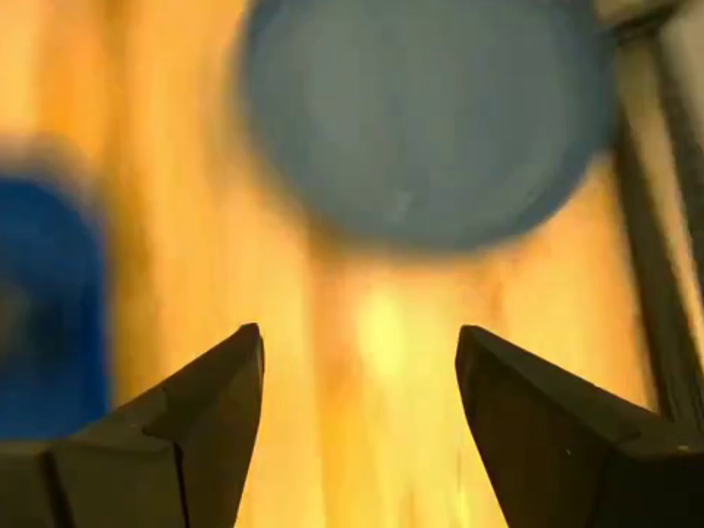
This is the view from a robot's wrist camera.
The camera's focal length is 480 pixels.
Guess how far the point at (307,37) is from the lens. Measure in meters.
0.359

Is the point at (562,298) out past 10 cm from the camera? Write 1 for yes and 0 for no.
1

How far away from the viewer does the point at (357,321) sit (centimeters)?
31.2

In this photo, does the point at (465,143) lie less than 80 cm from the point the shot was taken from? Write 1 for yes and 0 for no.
1

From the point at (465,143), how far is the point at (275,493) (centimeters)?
27.0

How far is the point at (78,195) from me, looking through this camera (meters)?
0.305

